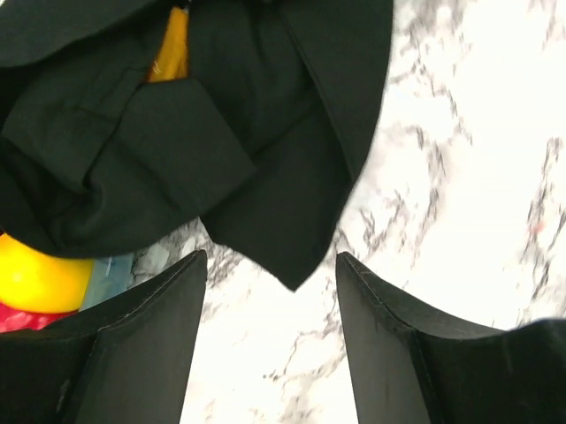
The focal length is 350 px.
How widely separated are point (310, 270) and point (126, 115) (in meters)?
0.18

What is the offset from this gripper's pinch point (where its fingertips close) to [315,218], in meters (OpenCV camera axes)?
(0.031, -0.017, 0.140)

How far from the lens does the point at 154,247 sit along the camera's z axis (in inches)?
12.54

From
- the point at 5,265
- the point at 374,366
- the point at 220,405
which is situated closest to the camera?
the point at 374,366

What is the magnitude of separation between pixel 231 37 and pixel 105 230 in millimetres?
161

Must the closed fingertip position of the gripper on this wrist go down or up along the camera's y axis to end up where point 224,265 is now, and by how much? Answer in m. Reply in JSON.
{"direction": "down", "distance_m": 0.025}

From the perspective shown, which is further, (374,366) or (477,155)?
(477,155)

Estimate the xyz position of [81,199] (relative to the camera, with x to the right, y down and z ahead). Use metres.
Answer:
(-0.134, -0.011, 0.226)

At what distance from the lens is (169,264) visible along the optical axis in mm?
317

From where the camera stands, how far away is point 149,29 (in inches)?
9.28

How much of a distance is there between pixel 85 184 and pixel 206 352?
183 millimetres

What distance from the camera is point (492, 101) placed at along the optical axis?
266 millimetres

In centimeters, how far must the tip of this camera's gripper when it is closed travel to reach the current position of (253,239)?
14.6

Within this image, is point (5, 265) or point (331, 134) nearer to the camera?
point (5, 265)

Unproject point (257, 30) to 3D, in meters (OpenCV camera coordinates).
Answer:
(-0.021, -0.139, 0.257)

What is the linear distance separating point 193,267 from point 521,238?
10.18 inches

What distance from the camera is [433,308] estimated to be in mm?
87

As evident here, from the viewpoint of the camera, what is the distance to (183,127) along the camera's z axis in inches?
9.25

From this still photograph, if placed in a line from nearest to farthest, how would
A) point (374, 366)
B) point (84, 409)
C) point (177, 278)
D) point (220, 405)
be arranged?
point (84, 409)
point (374, 366)
point (177, 278)
point (220, 405)

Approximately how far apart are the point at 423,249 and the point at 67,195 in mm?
268

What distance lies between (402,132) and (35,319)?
12.51 inches

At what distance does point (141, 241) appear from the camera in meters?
0.22

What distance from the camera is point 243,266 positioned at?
305 millimetres

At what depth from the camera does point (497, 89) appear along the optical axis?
0.870ft

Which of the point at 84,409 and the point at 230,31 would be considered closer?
the point at 84,409

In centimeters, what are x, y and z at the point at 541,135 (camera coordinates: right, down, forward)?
(19.6, -6.2, 26.2)

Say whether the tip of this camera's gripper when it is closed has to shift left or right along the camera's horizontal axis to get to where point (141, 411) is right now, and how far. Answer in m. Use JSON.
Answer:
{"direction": "left", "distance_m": 0.029}
